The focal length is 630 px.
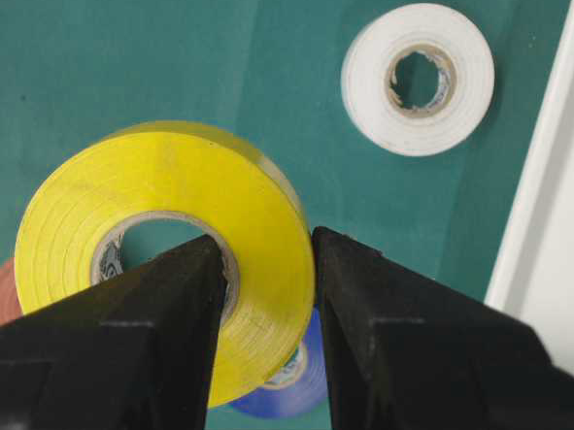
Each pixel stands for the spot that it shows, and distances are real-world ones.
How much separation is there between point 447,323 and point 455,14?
0.258m

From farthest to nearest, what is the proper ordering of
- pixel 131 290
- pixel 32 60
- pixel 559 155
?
pixel 559 155 > pixel 32 60 > pixel 131 290

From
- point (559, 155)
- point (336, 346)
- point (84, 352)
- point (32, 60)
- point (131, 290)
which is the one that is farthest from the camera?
point (559, 155)

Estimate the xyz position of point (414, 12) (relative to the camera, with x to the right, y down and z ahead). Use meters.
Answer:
(0.062, -0.099, 0.309)

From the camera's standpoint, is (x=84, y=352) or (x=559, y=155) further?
(x=559, y=155)

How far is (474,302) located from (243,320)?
64 millimetres

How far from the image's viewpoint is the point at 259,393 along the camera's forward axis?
35.9 centimetres

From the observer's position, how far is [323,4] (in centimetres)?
32.3

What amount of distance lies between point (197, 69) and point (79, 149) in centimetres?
7.7

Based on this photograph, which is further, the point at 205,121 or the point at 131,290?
the point at 205,121

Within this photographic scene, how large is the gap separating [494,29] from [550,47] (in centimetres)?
3.2

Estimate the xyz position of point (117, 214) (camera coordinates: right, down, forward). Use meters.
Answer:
(-0.038, 0.000, 0.140)

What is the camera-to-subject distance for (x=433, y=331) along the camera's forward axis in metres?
0.085

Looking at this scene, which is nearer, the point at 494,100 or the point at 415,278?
the point at 415,278

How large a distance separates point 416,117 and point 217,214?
0.208 metres

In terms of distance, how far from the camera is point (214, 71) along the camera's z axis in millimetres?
328

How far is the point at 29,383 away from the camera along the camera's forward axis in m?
0.078

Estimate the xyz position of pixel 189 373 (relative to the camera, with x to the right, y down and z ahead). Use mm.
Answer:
(-19, 31, 123)

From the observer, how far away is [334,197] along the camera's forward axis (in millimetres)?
350

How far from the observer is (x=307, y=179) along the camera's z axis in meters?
0.346

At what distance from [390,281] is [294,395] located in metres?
0.271

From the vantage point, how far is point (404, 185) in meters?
0.351

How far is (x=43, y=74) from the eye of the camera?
0.322 m
